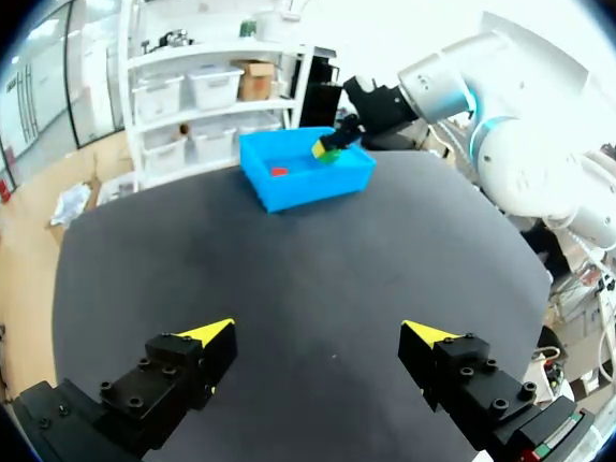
**Question:** Which of the two, the spot at (238, 111) or the green cube at pixel (325, 152), is further from the camera?
**Answer:** The spot at (238, 111)

**Question:** How much farther into the scene does the spot at (340, 224) lie than the spot at (138, 275)? Roughly is fine.
**Answer:** 141 mm

**Question:** Report the point-to-point distance between the green cube at pixel (325, 152) and the spot at (138, 275). Roughly is fine.
**Answer:** 341 mm

**Question:** What distance separates the spot at (274, 369) from the camera? Roughly is fine.
**Answer:** 214 mm

**Question:** Is the spot at (186, 255) farther from the camera than the spot at (177, 345), or is it the other way around?
**Answer:** The spot at (186, 255)

